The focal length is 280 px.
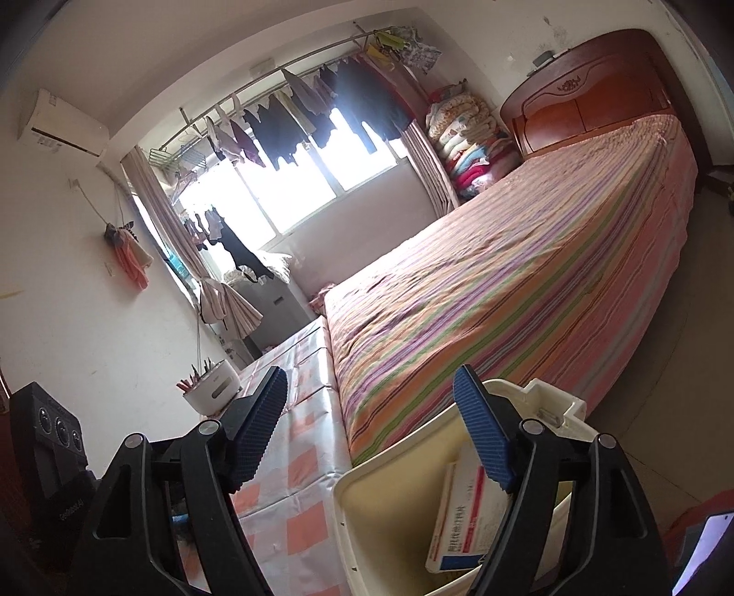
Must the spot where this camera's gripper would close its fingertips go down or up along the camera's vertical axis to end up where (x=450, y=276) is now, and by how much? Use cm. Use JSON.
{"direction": "up", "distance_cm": 9.1}

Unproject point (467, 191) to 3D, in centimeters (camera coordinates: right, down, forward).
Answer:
(96.5, -106.9, 251.0)

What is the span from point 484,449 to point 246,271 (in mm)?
2160

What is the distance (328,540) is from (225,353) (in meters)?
1.795

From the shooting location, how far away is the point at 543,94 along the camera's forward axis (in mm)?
1347

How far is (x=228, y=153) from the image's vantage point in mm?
1956

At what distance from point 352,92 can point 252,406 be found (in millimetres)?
2719

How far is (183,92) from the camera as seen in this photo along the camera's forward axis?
56.38 inches

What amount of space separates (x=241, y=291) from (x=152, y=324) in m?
0.982

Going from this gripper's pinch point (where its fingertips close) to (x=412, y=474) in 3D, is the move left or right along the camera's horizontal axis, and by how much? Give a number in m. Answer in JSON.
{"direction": "right", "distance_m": 0.045}

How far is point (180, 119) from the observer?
5.478 ft

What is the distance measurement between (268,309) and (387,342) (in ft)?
6.269

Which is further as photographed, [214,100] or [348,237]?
[348,237]

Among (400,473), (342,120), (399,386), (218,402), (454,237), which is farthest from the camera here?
(342,120)

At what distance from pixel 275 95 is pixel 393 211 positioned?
5.530ft

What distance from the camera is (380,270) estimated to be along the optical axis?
126.4cm

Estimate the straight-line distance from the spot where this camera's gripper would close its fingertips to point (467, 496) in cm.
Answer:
20.8

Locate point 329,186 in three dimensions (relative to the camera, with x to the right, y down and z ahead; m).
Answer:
(-0.415, -1.185, 2.764)

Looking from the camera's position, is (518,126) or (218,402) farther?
(518,126)

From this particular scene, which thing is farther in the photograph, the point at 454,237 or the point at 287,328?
the point at 287,328

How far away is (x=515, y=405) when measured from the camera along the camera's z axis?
237mm

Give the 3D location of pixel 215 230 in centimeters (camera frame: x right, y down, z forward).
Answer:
(-112.7, -51.5, 181.7)

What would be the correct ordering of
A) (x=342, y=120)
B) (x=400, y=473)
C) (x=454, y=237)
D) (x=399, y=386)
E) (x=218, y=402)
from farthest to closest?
(x=342, y=120) > (x=454, y=237) > (x=218, y=402) > (x=399, y=386) > (x=400, y=473)

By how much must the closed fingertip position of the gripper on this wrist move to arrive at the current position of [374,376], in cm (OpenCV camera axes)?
(0.7, 8.4, 30.5)

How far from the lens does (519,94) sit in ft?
5.104

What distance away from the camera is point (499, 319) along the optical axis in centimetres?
39.0

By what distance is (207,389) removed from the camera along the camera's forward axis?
2.489ft
